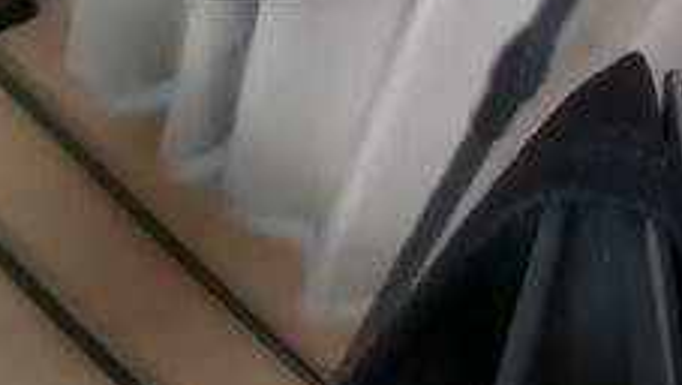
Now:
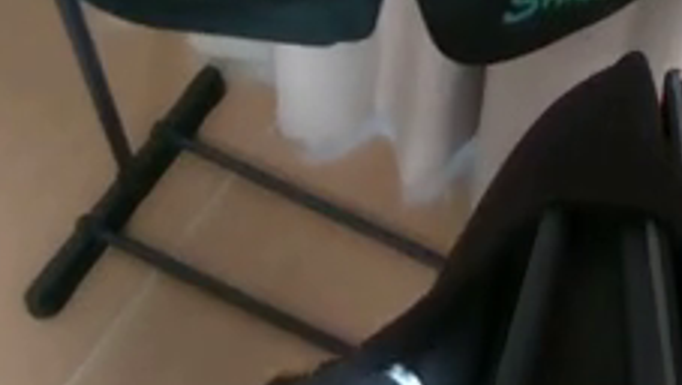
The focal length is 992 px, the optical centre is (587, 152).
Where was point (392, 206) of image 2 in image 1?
[146, 172]
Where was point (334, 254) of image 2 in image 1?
[67, 194]
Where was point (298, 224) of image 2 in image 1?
[45, 155]
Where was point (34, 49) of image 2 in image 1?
out of view
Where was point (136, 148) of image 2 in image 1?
out of view
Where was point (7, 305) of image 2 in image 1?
out of view
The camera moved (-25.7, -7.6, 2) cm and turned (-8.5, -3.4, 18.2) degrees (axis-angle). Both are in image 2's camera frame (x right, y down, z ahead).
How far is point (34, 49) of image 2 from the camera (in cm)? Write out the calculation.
Same point in image 1: out of view, so can't triangulate
Depth: about 144.8 cm
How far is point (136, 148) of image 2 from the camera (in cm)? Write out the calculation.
Same point in image 1: out of view, so can't triangulate
Depth: about 137.4 cm
